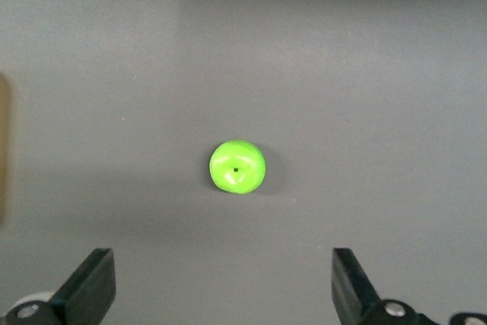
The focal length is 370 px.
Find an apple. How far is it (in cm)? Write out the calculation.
Position in the image: (236, 162)
Endpoints: (209, 167), (265, 167)
Size in pixels = 265 - 209 = 56 px
Physical size ≈ 7.8 cm
Depth = focal length × physical size / size in pixels = 370 × 7.8 / 56 = 51.5 cm
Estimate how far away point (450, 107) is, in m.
0.556
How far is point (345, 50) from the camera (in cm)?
55.0
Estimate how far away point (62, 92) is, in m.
0.569
